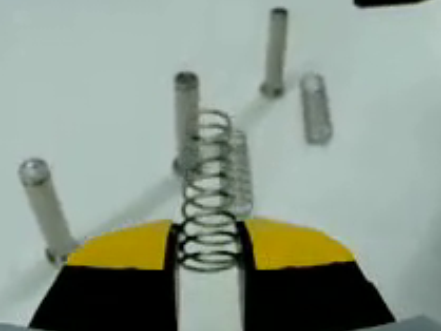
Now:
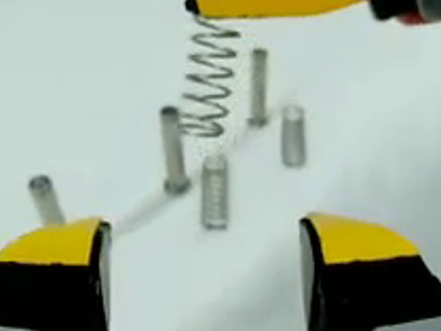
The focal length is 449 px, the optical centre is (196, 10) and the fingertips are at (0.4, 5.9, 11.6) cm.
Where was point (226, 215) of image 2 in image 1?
[250, 198]
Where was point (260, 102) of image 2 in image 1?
[278, 68]
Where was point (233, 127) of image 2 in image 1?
[246, 97]
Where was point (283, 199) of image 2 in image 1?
[308, 179]
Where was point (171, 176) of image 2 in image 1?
[183, 153]
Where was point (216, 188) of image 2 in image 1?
[236, 168]
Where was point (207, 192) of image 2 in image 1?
[227, 173]
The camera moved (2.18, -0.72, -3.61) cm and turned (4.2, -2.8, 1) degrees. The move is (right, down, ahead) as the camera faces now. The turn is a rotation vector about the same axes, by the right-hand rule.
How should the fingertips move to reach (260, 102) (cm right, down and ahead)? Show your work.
In image 1: (278, 68)
Lens distortion: small
Corrected for the turn = (278, 68) rotated by (-4.2, 2.8, -1) degrees = (303, 101)
Shift in x = 303 - 260 = 43 px
Pixels from centre = 303 - 196 = 107 px
Depth = (focal length × move right - pixels from centre × move ahead) / shift = (449 × 2.18 - 107 × (-3.61)) / 43 = (978.82 - (-386.27)) / 43 = 1365.09 / 43 = 31.7 cm
Right of the camera ≈ 4.6 cm
Down from the camera ≈ 6.6 cm
From the fingertips = (right, down, depth) - fingertips = (4.6, 6.6, 31.7) - (0.4, 5.9, 11.6) = (4.2, 0.7, 20.1) cm
Between the fingers? no
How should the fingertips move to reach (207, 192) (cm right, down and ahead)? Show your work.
In image 1: (227, 173)
Lens distortion: large, but it mostly cancels out here
Corrected for the turn = (227, 173) rotated by (-4.2, 2.8, -1) degrees = (254, 211)
Shift in x = 254 - 207 = 47 px
Pixels from centre = 254 - 196 = 58 px
Depth = (focal length × move right - pixels from centre × move ahead) / shift = (449 × 2.18 - 58 × (-3.61)) / 47 = (978.82 - (-209.38)) / 47 = 1188.2 / 47 = 25.3 cm
Right of the camera ≈ 0.7 cm
Down from the camera ≈ 10.9 cm
From the fingertips = (right, down, depth) - fingertips = (0.7, 10.9, 25.3) - (0.4, 5.9, 11.6) = (0.3, 5.0, 13.7) cm
Between the fingers? no
